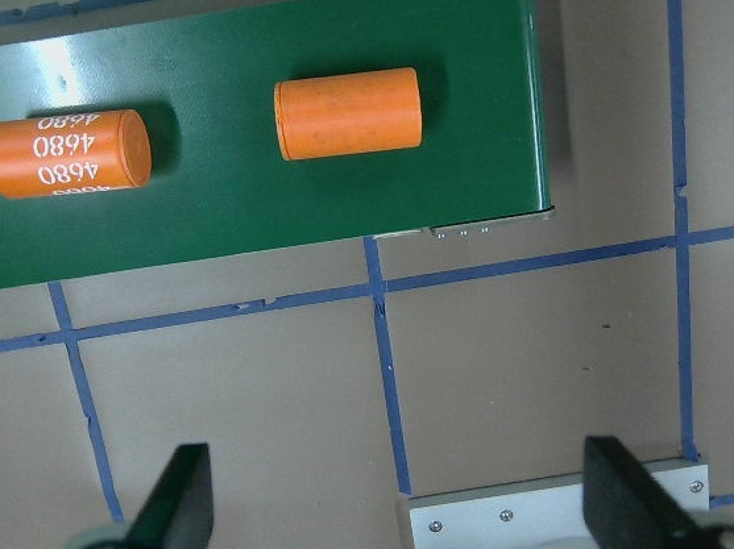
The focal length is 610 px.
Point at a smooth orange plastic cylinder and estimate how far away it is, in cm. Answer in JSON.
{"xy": [359, 113], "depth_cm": 34.6}
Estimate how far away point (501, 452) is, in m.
0.51
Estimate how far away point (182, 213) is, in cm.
38.8
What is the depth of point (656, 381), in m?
0.50
